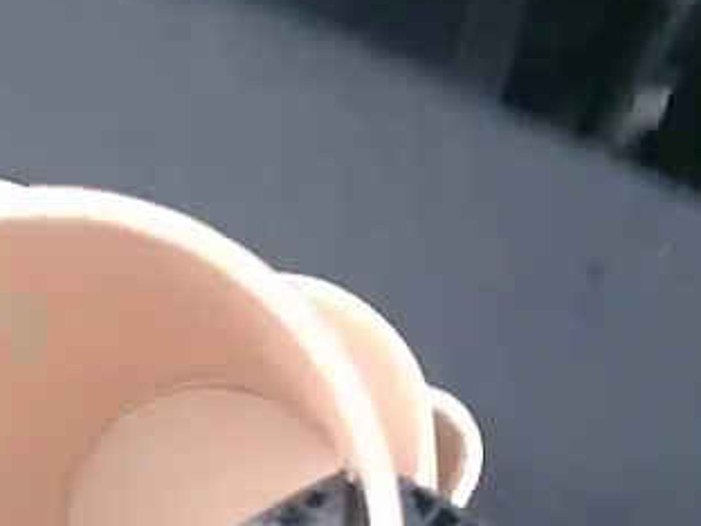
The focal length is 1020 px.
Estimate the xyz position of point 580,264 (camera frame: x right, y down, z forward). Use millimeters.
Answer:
(94, 0, 412)

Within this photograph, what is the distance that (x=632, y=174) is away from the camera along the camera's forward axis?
0.433 metres

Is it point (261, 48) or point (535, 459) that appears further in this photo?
point (261, 48)

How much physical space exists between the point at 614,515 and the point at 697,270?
112 mm

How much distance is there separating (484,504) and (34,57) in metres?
0.278

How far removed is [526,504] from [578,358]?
63 mm

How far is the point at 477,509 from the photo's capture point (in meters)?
0.364

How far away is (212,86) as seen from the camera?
461 millimetres

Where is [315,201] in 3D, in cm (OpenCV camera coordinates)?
(-1.4, -2.6, 43.0)

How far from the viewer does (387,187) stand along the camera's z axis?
1.422 ft

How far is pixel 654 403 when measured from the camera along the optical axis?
382mm

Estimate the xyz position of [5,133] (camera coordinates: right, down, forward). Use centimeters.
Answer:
(-14.5, -5.4, 44.9)

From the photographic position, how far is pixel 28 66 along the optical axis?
1.532 feet

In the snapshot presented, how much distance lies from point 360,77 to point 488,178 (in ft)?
0.252

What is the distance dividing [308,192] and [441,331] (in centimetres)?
8.4

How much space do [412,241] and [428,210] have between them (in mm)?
17

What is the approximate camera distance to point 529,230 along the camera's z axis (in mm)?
421

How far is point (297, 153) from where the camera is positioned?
1.452ft

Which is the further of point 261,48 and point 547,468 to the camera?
point 261,48

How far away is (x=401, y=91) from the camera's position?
0.458 m
